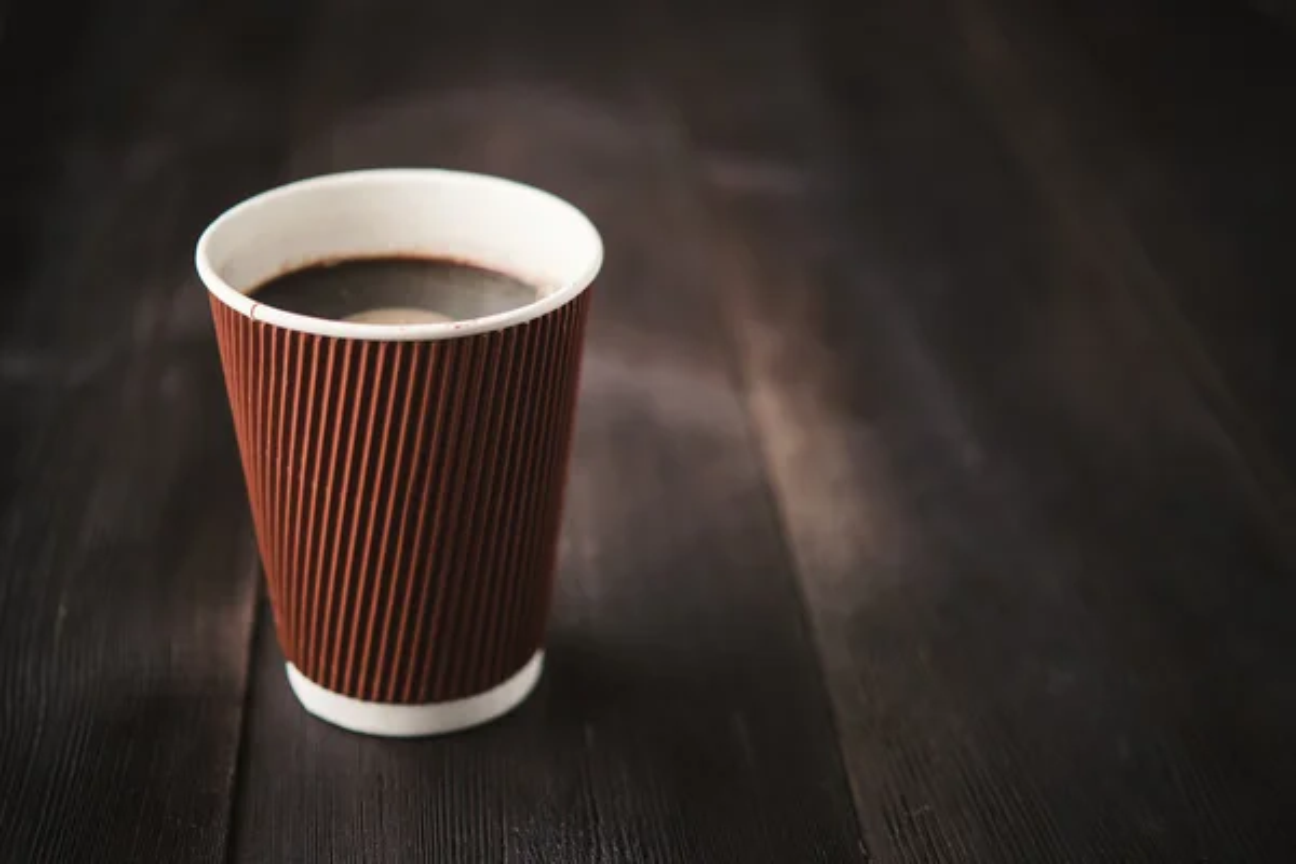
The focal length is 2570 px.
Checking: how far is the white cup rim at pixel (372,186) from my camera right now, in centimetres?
Roughly 58.6 centimetres
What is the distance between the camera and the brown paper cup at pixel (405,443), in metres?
Roughly 0.539 metres
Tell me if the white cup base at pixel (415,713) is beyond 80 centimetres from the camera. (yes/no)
No
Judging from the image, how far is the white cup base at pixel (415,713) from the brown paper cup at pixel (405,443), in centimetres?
Roughly 7.2 centimetres
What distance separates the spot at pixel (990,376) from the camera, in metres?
Roughly 0.750 metres
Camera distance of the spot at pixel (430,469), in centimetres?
Roughly 54.4 centimetres
